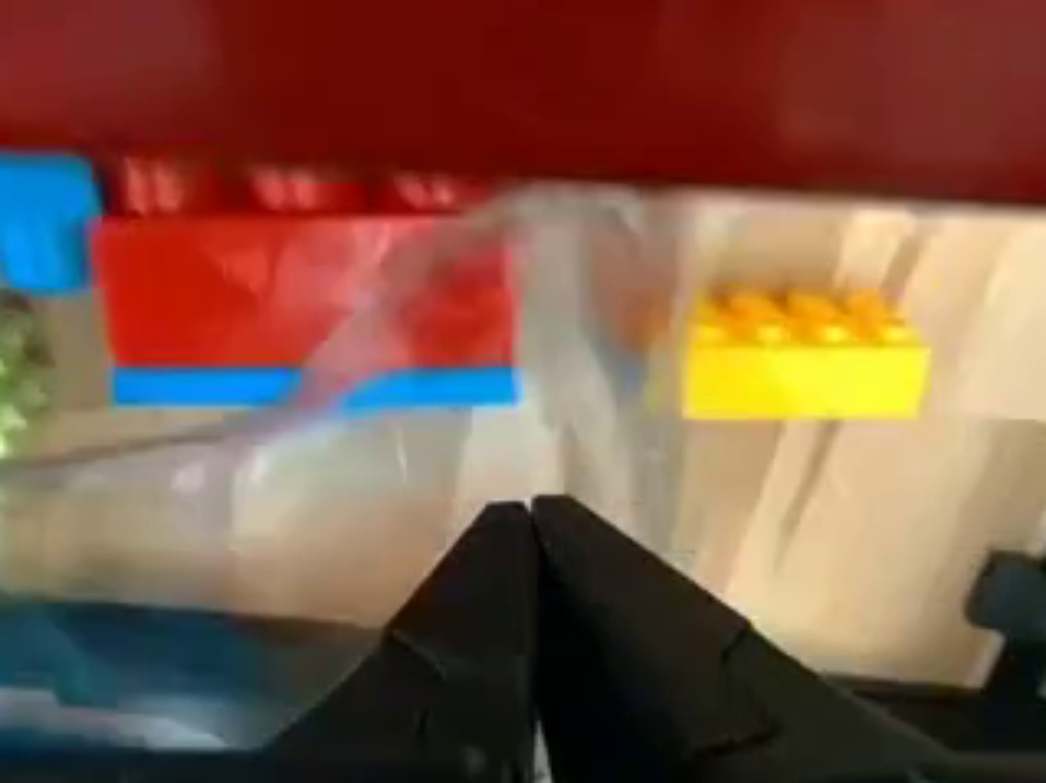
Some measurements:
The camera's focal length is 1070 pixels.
Measured across, the yellow block at 808,355 comes to 3.3 cm.
End to end, the yellow block at 808,355 spans about 6.3 cm.
From where the picture was taken, the red block at 204,316 is about 23.6 cm away.
